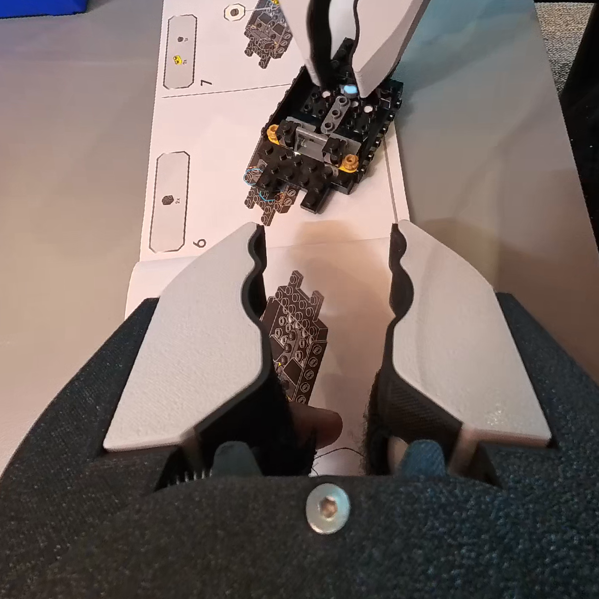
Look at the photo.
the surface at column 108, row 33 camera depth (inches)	8.5
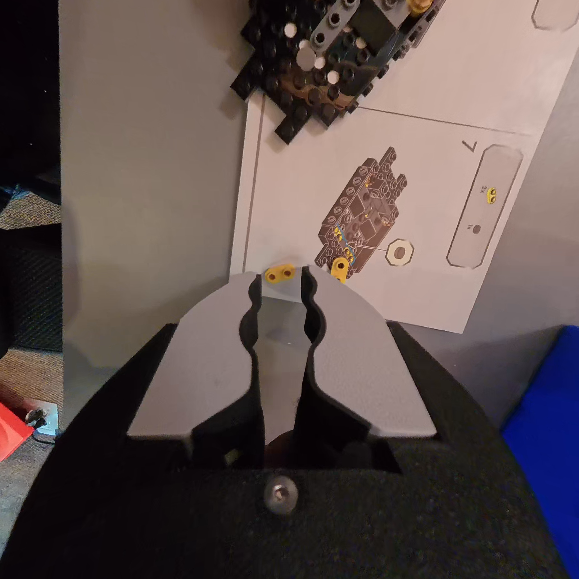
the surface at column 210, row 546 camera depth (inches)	1.7
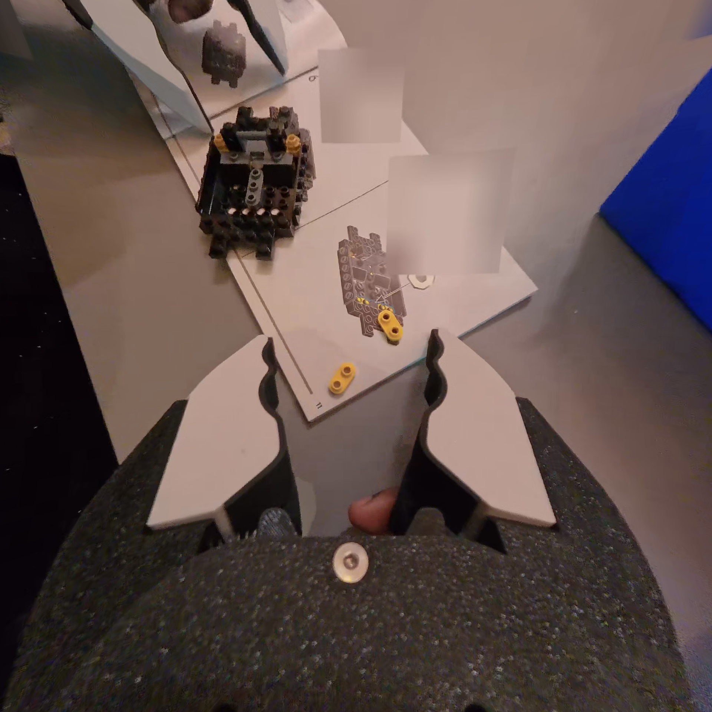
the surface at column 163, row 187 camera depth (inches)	7.0
